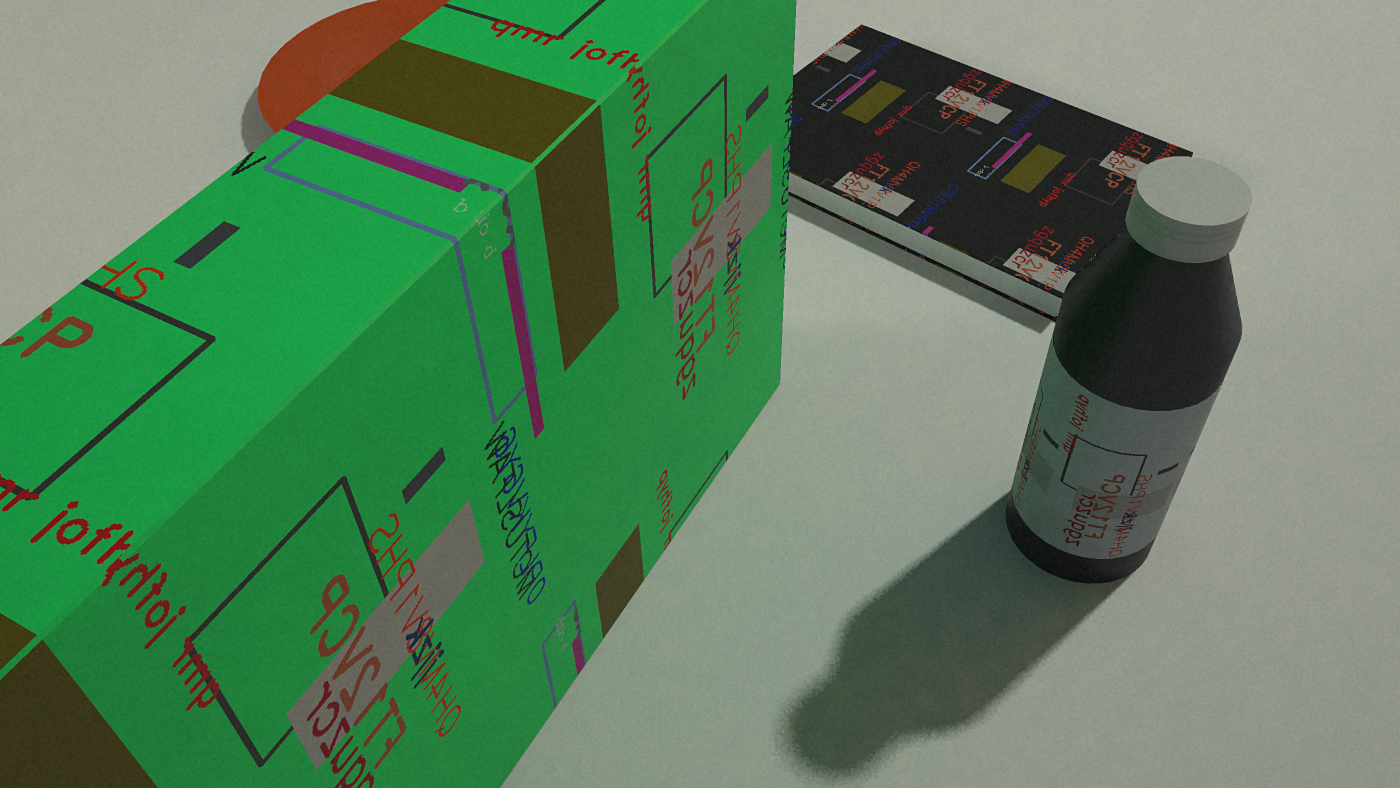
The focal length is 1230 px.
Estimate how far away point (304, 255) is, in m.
0.250
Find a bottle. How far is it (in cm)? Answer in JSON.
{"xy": [1131, 375], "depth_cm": 35.2}
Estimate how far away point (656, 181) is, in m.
0.326
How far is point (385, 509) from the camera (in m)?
0.265
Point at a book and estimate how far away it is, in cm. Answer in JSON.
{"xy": [962, 165], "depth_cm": 56.3}
